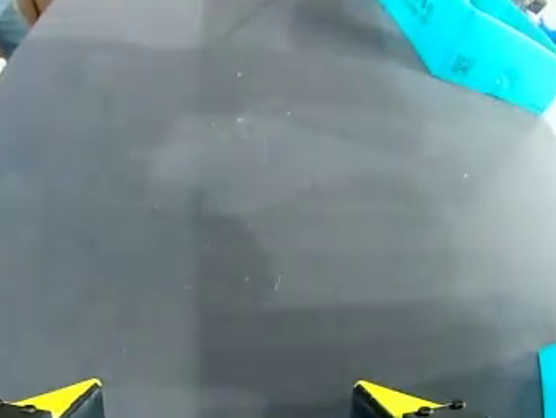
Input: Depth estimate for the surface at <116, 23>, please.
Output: Approx. 17.2 in.
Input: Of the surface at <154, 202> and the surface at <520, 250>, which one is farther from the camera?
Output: The surface at <520, 250>.
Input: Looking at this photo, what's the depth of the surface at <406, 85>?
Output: Approx. 17.8 in.
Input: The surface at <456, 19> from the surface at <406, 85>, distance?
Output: Approx. 5.8 in.
